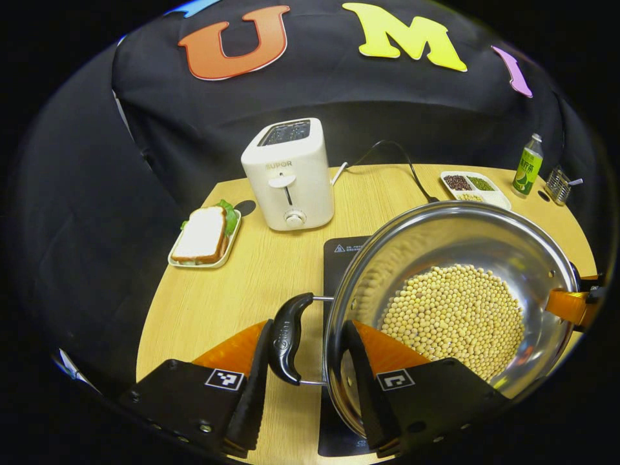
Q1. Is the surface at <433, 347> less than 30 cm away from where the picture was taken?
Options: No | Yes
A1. Yes

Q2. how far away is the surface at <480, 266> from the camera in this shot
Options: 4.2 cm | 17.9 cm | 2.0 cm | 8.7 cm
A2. 17.9 cm

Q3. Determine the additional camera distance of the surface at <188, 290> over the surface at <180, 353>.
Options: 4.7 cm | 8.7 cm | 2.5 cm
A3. 8.7 cm

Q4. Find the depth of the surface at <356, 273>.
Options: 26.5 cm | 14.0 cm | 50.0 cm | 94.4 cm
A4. 14.0 cm

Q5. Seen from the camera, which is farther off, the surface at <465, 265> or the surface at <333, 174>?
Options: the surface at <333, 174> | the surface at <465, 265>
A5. the surface at <333, 174>

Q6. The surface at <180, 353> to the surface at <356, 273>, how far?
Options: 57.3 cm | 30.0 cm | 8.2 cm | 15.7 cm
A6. 30.0 cm

